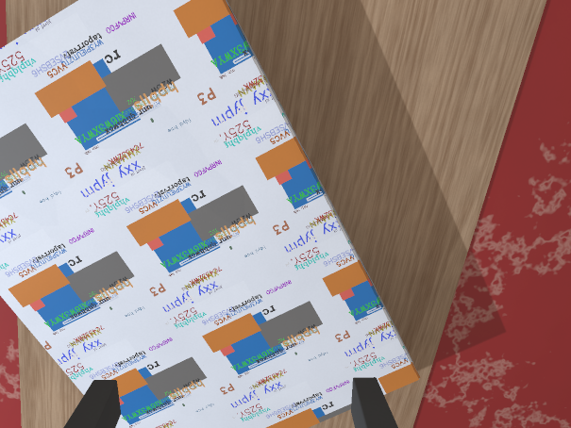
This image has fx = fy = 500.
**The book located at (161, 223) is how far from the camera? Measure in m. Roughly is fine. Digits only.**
0.22

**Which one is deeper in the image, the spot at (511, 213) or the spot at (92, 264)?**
spot at (511, 213)

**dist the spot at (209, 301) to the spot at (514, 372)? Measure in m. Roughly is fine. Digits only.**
0.19

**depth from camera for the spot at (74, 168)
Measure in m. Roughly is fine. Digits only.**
0.21

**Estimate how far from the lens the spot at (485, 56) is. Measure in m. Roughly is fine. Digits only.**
0.23

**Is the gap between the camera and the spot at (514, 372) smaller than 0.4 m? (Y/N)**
Y.

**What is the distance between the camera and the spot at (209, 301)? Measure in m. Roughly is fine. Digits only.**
0.23

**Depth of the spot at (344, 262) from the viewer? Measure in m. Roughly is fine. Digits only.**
0.23

